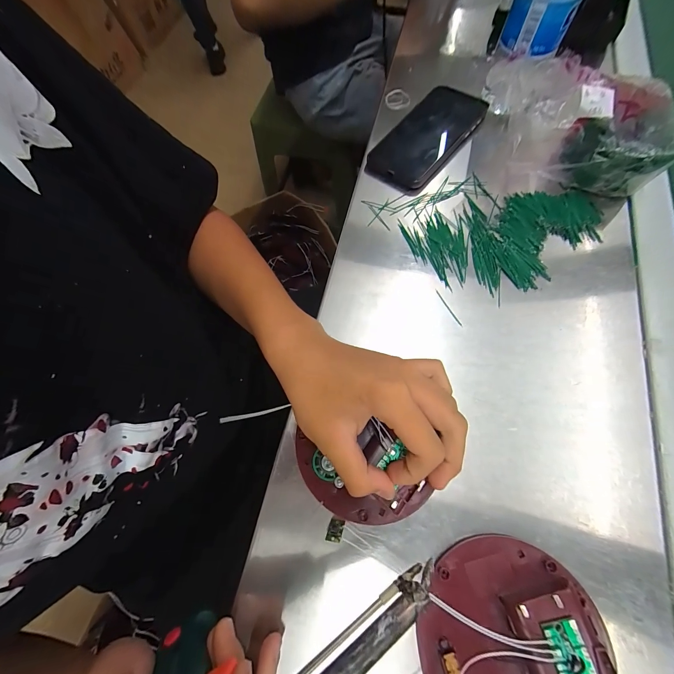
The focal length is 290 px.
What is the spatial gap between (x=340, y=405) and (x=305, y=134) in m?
0.853

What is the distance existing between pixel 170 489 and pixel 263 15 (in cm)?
80.4

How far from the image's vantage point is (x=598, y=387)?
9.82 inches

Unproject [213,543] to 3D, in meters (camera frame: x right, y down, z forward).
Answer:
(-0.143, 0.240, 0.336)

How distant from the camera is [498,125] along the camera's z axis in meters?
0.368

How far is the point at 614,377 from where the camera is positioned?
0.251m

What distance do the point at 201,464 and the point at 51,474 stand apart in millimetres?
154

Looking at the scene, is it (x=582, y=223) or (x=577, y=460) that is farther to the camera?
(x=582, y=223)

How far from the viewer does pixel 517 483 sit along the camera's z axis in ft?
0.760

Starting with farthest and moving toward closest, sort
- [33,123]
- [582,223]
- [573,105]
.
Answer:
[582,223]
[573,105]
[33,123]

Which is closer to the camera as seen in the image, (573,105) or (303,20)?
(573,105)

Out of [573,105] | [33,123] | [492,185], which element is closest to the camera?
[33,123]

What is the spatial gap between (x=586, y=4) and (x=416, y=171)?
388mm

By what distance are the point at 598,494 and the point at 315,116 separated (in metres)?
0.890

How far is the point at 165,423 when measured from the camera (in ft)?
0.834

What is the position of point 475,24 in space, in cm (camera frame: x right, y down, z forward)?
(24.0, -54.0, 50.1)

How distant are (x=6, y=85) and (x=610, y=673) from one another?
1.512ft

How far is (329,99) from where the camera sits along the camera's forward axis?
70.5 cm

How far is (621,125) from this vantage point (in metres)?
0.270

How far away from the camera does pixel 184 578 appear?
336 mm

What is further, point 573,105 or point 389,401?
point 573,105

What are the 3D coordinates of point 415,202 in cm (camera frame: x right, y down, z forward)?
(9.1, -15.5, 33.5)

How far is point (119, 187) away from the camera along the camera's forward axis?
20.7cm
